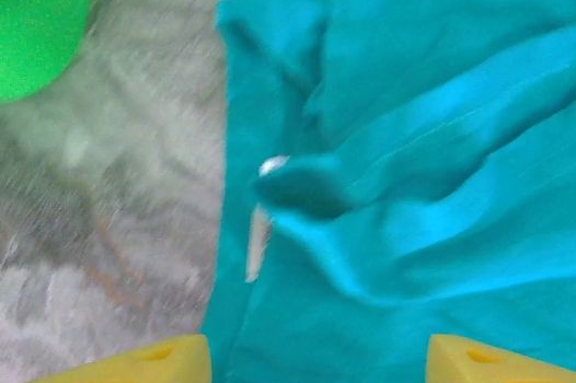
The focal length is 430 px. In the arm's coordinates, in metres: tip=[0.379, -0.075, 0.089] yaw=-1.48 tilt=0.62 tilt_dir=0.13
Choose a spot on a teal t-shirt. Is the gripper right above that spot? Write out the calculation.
Teal t-shirt: pixel (449, 153)
Where the gripper would land: (322, 325)
Offset right in the picture ≈ 0.040 m
Offset up in the picture ≈ 0.055 m
Picture right, in the arm's axes = (cos(yaw), sin(yaw)) = (cos(-1.48), sin(-1.48)) = (0.091, -0.996)
Picture up, in the arm's axes = (-sin(yaw), cos(yaw)) = (0.996, 0.091)
Move = offset right * picture right + offset up * picture up = 0.040 * (0.091, -0.996) + 0.055 * (0.996, 0.091) = (0.058, -0.035) m
Goal = tip + move = (0.379, -0.075) + (0.058, -0.035) = (0.437, -0.110) m
Distance to move = sqrt(0.058^2 + (-0.035)^2) = 0.068 m
Lined up (within 0.02 m)? 0.068 >= 0.02, so no
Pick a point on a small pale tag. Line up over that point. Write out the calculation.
Small pale tag: pixel (253, 252)
Where the gripper would land: (322, 325)
Offset right in the picture ≈ -0.027 m
Offset up in the picture ≈ 0.027 m
Picture right, in the arm's axes = (cos(yaw), sin(yaw)) = (cos(-1.48), sin(-1.48)) = (0.091, -0.996)
Picture up, in the arm's axes = (-sin(yaw), cos(yaw)) = (0.996, 0.091)
Move = offset right * picture right + offset up * picture up = -0.027 * (0.091, -0.996) + 0.027 * (0.996, 0.091) = (0.024, 0.029) m
Goal = tip + move = (0.379, -0.075) + (0.024, 0.029) = (0.403, -0.046) m
Distance to move = sqrt(0.024^2 + 0.029^2) = 0.038 m
Lined up before moving (within 0.02 m)? 0.038 >= 0.02, so no
